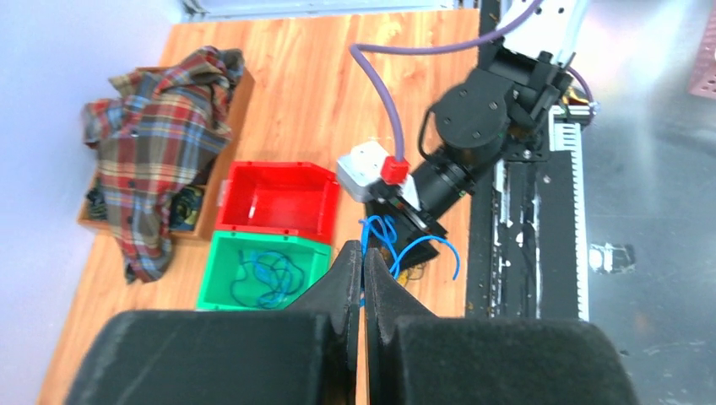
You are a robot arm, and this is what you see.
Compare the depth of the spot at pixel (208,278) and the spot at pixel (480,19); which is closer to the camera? The spot at pixel (208,278)
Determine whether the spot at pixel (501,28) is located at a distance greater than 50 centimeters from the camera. No
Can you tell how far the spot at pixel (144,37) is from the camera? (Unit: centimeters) 79.1 centimeters
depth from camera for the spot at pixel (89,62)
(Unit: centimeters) 67.5 centimeters
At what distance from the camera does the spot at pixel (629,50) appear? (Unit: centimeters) 62.0 centimeters
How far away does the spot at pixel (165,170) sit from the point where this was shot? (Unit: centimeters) 55.5 centimeters
